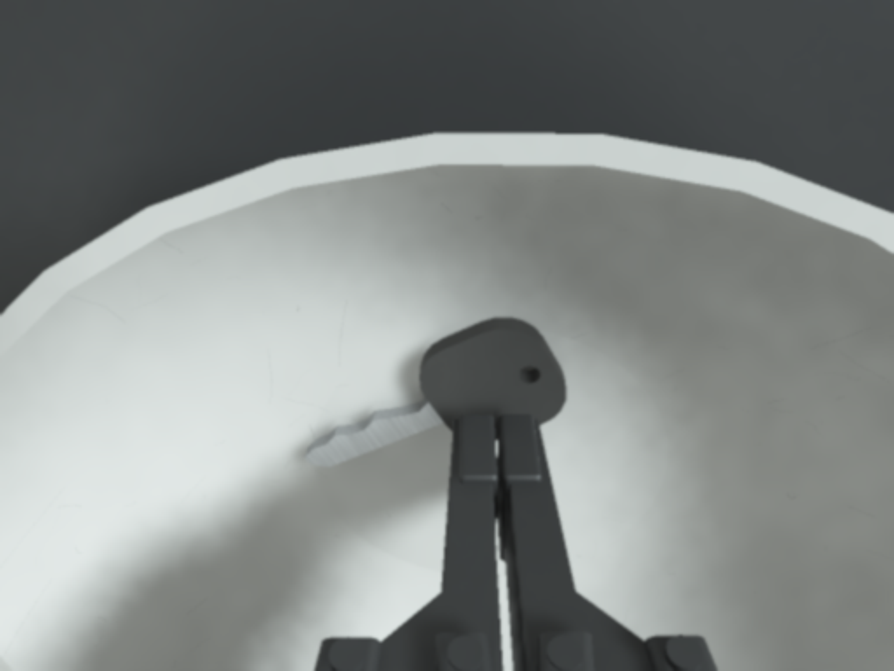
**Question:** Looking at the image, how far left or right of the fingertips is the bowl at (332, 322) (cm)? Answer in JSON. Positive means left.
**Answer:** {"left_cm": 2.9}

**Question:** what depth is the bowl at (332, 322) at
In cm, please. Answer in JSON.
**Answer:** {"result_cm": 12.8}

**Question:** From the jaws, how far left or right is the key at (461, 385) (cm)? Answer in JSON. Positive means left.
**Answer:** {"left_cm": 0.6}

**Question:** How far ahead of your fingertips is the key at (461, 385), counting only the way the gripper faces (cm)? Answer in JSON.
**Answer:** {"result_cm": 0.5}

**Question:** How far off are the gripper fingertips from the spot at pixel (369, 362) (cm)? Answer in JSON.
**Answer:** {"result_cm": 2.9}

